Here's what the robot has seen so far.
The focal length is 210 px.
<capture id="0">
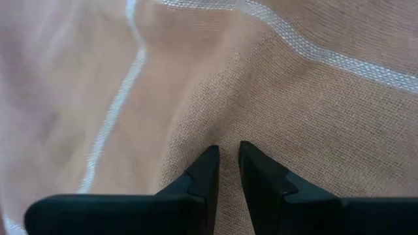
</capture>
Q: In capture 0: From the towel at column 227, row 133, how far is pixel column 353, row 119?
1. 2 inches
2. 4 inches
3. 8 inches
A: 1. 2 inches
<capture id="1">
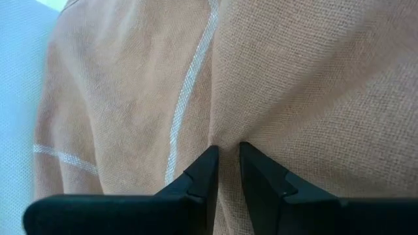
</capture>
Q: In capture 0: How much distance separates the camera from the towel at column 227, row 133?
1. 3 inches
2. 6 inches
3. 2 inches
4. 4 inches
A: 4. 4 inches
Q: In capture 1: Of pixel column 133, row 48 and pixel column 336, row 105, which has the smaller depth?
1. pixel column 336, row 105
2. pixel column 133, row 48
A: 1. pixel column 336, row 105
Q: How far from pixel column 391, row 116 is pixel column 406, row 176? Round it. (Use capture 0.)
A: 1 inch.
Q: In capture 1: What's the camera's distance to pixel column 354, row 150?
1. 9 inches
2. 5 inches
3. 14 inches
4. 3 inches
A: 4. 3 inches
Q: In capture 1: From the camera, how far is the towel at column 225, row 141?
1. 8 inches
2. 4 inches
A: 2. 4 inches
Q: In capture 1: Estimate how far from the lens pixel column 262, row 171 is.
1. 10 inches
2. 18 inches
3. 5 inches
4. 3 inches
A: 4. 3 inches
